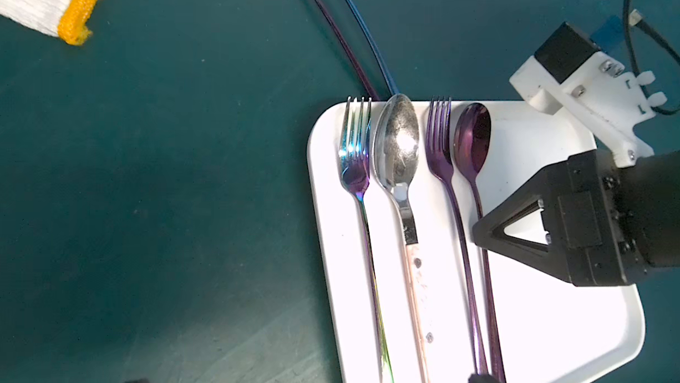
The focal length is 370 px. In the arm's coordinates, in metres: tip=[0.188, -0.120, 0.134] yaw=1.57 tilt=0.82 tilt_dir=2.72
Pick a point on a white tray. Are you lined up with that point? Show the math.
White tray: at (562, 318)
Spot straight below the gripper: (221, 313)
Gap right in the picture: about 0.273 m
Gap up in the picture: about -0.018 m
Picture right, in the arm's axes = (cos(yaw), sin(yaw)) = (cos(1.57), sin(1.57)) = (0.001, 1.000)
Picture up, in the arm's axes = (-sin(yaw), cos(yaw)) = (-1.000, 0.001)
Move = gap right * picture right + gap up * picture up = 0.273 * (0.001, 1.000) + (-0.018) * (-1.000, 0.001) = (0.018, 0.273) m
New position = tip + move = (0.188, -0.120) + (0.018, 0.273) = (0.206, 0.153) m
Distance to move = sqrt(0.018^2 + 0.273^2) = 0.274 m
Lined up (within 0.02 m)? 0.274 >= 0.02, so no
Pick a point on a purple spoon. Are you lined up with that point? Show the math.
Purple spoon: at (471, 143)
Spot straight below the gripper: (221, 313)
Gap right in the picture: about 0.179 m
Gap up in the picture: about 0.106 m
Picture right, in the arm's axes = (cos(yaw), sin(yaw)) = (cos(1.57), sin(1.57)) = (0.001, 1.000)
Picture up, in the arm's axes = (-sin(yaw), cos(yaw)) = (-1.000, 0.001)
Move = gap right * picture right + gap up * picture up = 0.179 * (0.001, 1.000) + 0.106 * (-1.000, 0.001) = (-0.106, 0.179) m
New position = tip + move = (0.188, -0.120) + (-0.106, 0.179) = (0.082, 0.059) m
Distance to move = sqrt((-0.106)^2 + 0.179^2) = 0.208 m
Lined up (within 0.02 m)? 0.208 >= 0.02, so no
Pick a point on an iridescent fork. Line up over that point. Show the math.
Iridescent fork: at (352, 157)
Spot straight below the gripper: (221, 313)
Gap right in the picture: about 0.078 m
Gap up in the picture: about 0.088 m
Picture right, in the arm's axes = (cos(yaw), sin(yaw)) = (cos(1.57), sin(1.57)) = (0.001, 1.000)
Picture up, in the arm's axes = (-sin(yaw), cos(yaw)) = (-1.000, 0.001)
Move = gap right * picture right + gap up * picture up = 0.078 * (0.001, 1.000) + 0.088 * (-1.000, 0.001) = (-0.088, 0.078) m
New position = tip + move = (0.188, -0.120) + (-0.088, 0.078) = (0.100, -0.042) m
Distance to move = sqrt((-0.088)^2 + 0.078^2) = 0.118 m
Lined up before moving (within 0.02 m)? 0.118 >= 0.02, so no
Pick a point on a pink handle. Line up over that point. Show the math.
Pink handle: at (397, 151)
Spot straight below the gripper: (221, 313)
Gap right in the picture: about 0.107 m
Gap up in the picture: about 0.091 m
Picture right, in the arm's axes = (cos(yaw), sin(yaw)) = (cos(1.57), sin(1.57)) = (0.001, 1.000)
Picture up, in the arm's axes = (-sin(yaw), cos(yaw)) = (-1.000, 0.001)
Move = gap right * picture right + gap up * picture up = 0.107 * (0.001, 1.000) + 0.091 * (-1.000, 0.001) = (-0.091, 0.107) m
New position = tip + move = (0.188, -0.120) + (-0.091, 0.107) = (0.097, -0.013) m
Distance to move = sqrt((-0.091)^2 + 0.107^2) = 0.140 m
Lined up before moving (within 0.02 m)? 0.140 >= 0.02, so no
